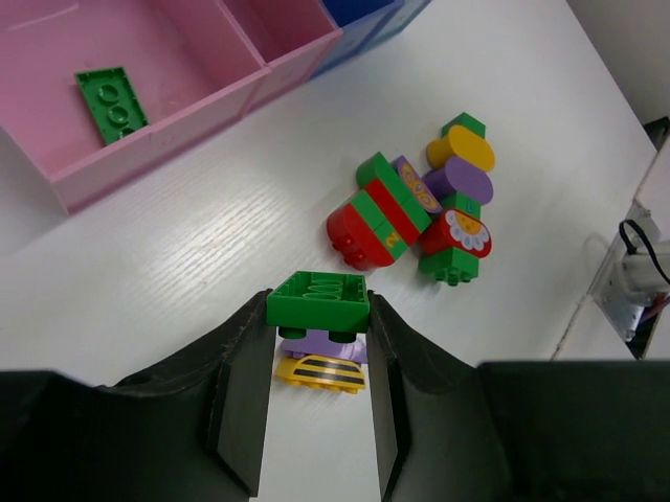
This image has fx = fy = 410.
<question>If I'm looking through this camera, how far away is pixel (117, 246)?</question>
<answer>Approximately 27.7 centimeters</answer>
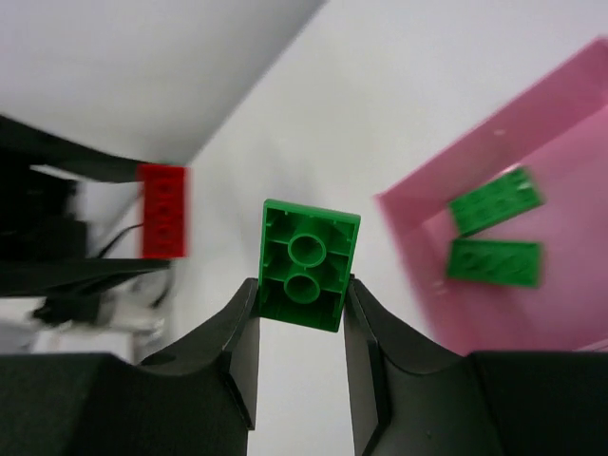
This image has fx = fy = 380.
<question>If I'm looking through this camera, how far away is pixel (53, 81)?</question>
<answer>Approximately 61.8 centimeters</answer>
